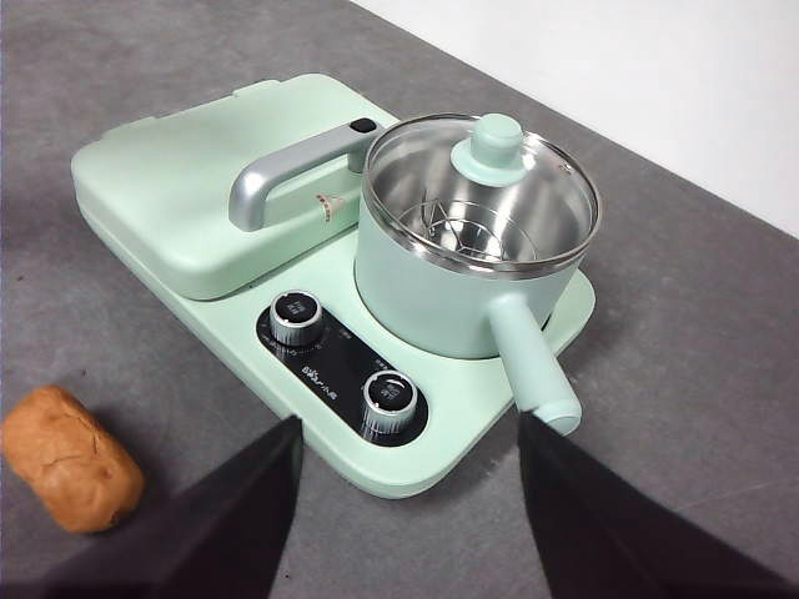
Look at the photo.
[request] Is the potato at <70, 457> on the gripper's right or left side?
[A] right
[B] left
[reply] [B]
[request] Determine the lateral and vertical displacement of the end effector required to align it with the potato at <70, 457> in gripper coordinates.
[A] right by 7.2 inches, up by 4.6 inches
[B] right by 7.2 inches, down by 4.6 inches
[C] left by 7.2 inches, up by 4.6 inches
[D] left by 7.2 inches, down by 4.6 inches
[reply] [D]
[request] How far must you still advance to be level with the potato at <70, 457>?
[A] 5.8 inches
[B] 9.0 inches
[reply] [A]
